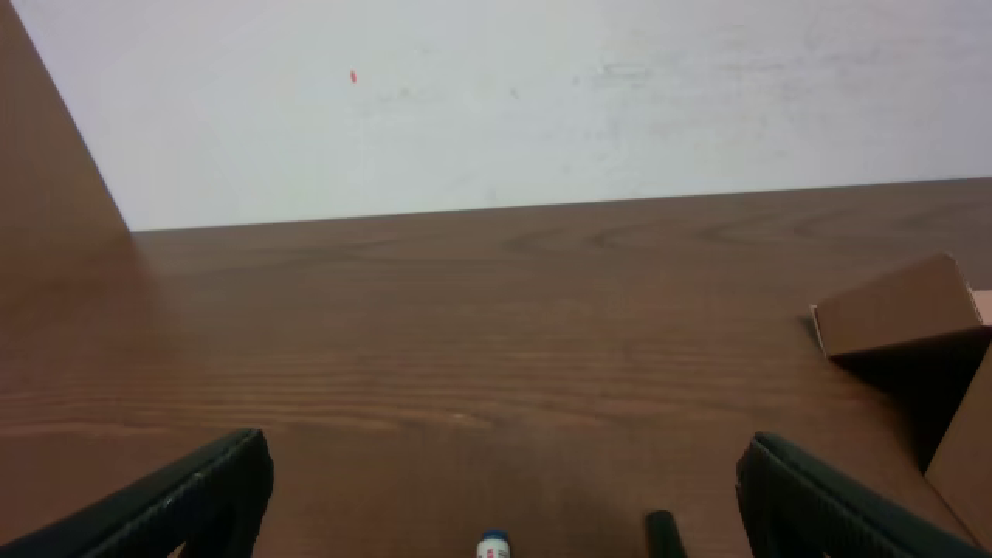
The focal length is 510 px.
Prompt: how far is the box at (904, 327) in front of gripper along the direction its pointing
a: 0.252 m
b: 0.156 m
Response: b

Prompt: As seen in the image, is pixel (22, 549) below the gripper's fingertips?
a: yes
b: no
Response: a

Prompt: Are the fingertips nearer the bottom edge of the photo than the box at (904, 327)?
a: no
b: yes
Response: b

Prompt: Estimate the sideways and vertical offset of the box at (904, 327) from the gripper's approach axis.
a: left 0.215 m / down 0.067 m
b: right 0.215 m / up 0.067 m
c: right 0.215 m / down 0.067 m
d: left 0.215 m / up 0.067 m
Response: c

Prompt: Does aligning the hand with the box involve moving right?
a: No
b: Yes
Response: b

